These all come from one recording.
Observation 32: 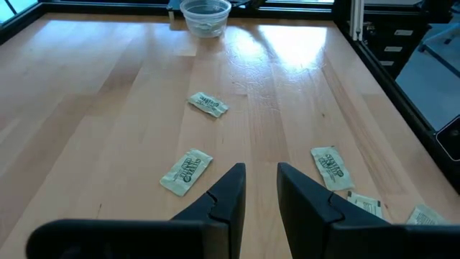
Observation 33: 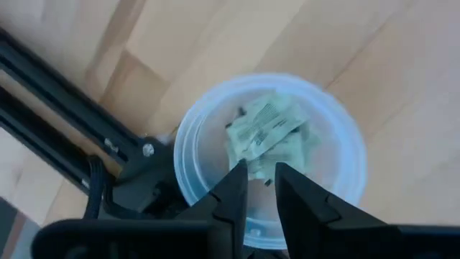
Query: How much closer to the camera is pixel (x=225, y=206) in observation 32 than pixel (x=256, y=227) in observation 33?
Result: 9.1 cm
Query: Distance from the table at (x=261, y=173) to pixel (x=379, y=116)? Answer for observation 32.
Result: 22.0 cm
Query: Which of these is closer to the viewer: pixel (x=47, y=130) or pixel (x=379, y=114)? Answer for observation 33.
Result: pixel (x=379, y=114)
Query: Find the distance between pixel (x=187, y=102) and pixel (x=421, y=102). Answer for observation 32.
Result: 194.3 cm
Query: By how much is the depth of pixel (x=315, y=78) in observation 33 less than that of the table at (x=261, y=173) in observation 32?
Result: 12.0 cm
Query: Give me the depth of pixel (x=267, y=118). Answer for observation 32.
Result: 35.1 cm
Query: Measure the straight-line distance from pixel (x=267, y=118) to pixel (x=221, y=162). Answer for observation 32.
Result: 10.8 cm
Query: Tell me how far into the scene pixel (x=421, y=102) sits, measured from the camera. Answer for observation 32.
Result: 166.3 cm
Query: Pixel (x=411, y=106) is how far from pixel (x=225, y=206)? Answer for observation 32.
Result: 41.7 cm
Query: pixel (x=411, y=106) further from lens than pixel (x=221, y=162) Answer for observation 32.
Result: yes
